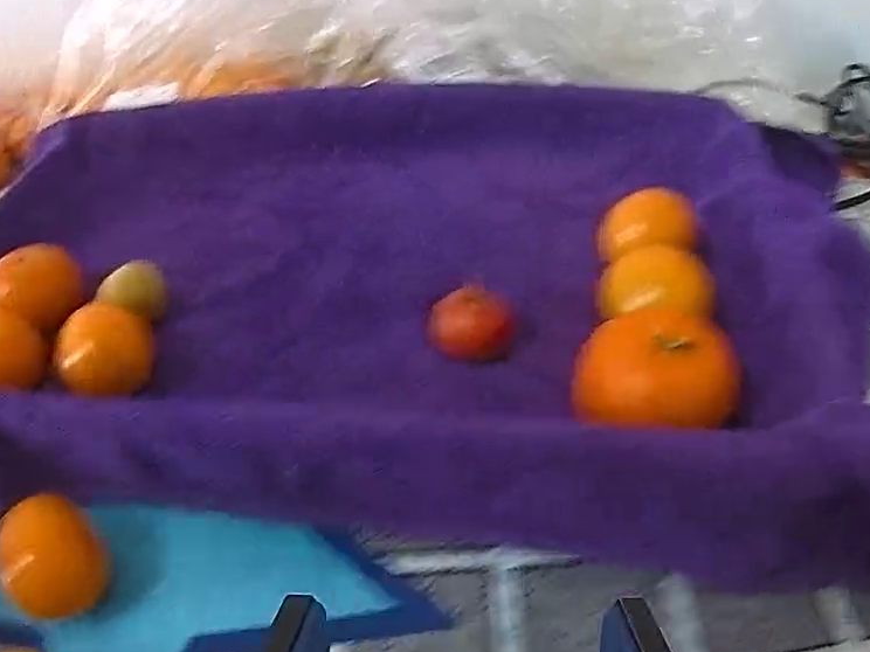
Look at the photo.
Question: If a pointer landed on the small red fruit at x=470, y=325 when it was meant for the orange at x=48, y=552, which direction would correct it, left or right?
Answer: left

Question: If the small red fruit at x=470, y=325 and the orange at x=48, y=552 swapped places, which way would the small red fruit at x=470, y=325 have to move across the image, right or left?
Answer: left

